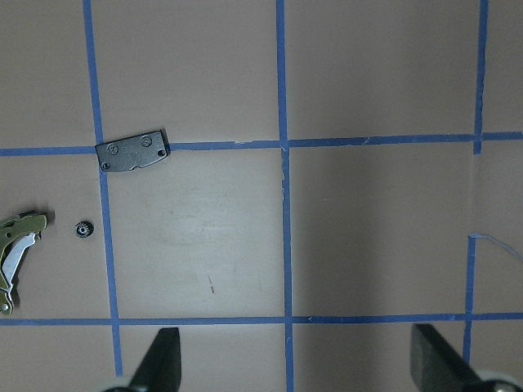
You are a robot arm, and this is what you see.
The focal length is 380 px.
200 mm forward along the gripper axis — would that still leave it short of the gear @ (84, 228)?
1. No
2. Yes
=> 2.
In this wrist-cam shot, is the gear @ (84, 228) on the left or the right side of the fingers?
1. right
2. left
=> 2.
